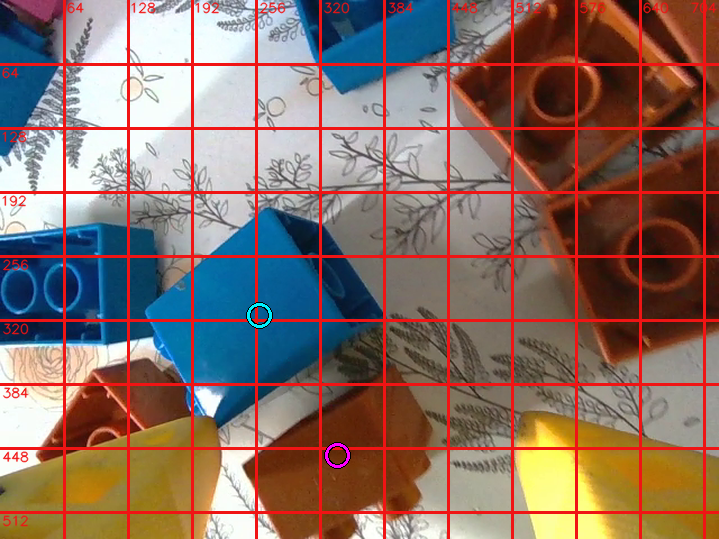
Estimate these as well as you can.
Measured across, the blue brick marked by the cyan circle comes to 1.2 inches.
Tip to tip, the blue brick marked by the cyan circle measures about 1.8 inches.
